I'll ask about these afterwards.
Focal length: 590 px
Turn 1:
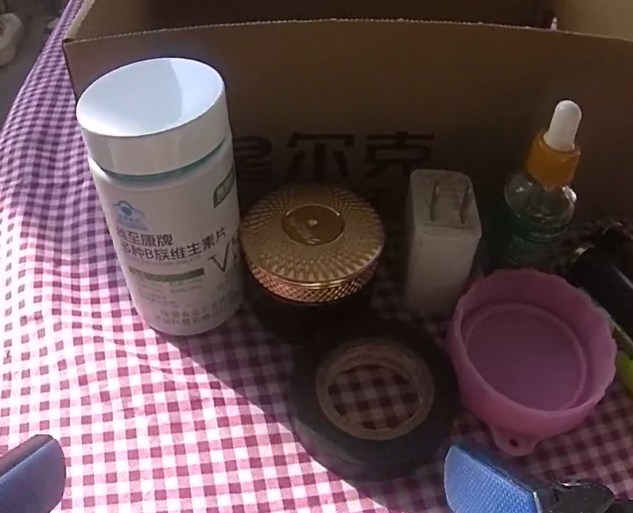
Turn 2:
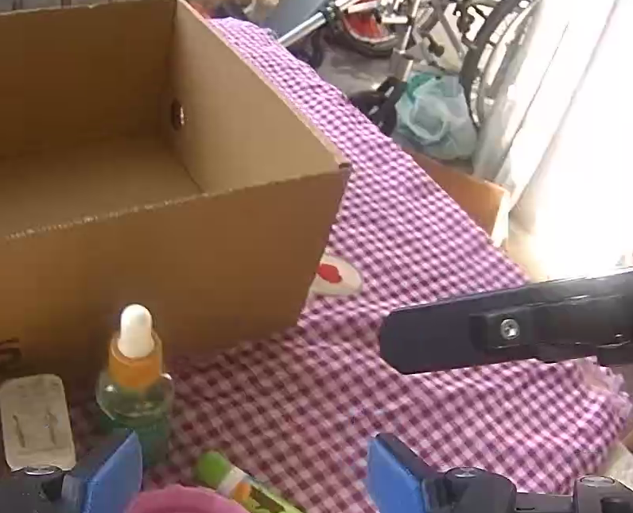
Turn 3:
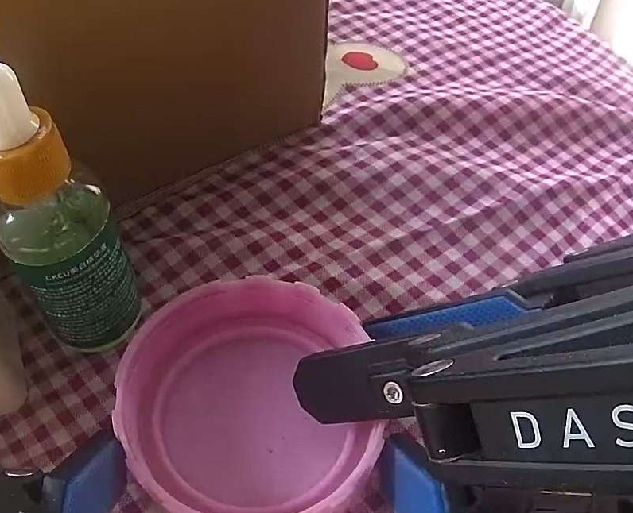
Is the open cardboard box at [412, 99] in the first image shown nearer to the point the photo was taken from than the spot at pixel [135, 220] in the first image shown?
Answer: No.
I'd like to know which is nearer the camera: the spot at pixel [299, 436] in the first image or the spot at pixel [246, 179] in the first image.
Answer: The spot at pixel [299, 436] in the first image.
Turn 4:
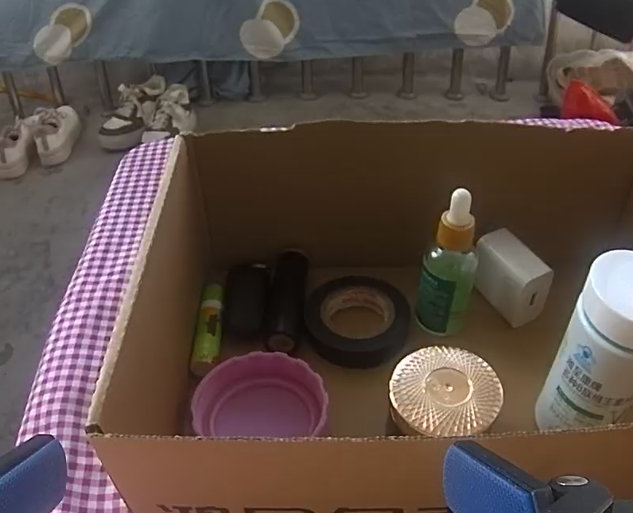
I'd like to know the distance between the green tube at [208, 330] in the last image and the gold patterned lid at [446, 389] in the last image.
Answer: About 15.3 cm.
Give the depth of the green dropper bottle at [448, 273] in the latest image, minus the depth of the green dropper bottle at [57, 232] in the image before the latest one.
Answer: 20.5 cm.
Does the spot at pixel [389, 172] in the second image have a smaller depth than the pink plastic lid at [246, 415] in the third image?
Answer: No.
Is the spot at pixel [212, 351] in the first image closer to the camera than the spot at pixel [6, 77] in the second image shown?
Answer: Yes.
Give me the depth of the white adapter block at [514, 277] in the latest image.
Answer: About 35.3 cm.
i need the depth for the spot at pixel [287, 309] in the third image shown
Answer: About 16.0 cm.
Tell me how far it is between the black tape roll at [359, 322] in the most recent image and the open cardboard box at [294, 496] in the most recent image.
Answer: About 16.7 cm.
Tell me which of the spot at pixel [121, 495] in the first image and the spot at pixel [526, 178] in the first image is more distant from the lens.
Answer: The spot at pixel [526, 178] in the first image.
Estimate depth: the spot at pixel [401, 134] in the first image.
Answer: About 25.0 cm.
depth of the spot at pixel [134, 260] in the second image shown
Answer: About 22.6 cm.
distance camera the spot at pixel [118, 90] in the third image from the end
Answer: About 39.1 cm.
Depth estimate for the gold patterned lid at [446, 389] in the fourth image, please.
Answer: About 28.8 cm.
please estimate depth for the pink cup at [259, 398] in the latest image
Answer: About 33.2 cm.
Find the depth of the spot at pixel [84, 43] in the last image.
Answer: About 140.9 cm.
